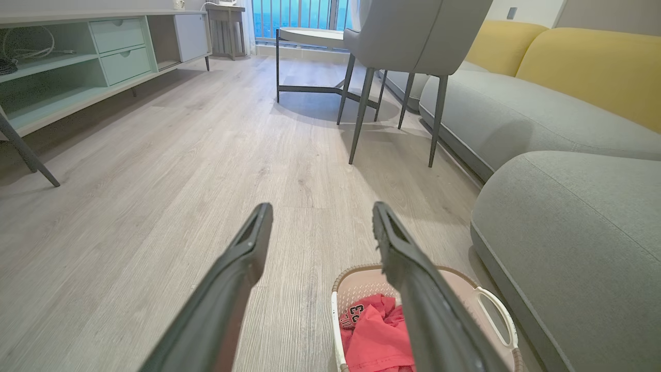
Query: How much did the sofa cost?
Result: Can't tell from the photo.
Query: the depth at the low cabinet near 77,61, in millimeters? Digits only.
Result: 1057
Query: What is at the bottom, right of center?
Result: It is a basket with red fabric inside.
Query: Judging from the image, how far is the spot at 336,202 from the low cabinet near 77,61, in millimeters? Digits only.
Result: 1294
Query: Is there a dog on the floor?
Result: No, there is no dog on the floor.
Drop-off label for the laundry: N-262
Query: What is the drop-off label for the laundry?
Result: The drop-off label for the laundry is N-262.
Query: If I'm looking through this camera, how far away is the spot at 336,202, in millimeters? Digits only.
Result: 910
Query: what depth is the spot at 462,65 at
Measure in millimeters. Digits only.
Result: 1764
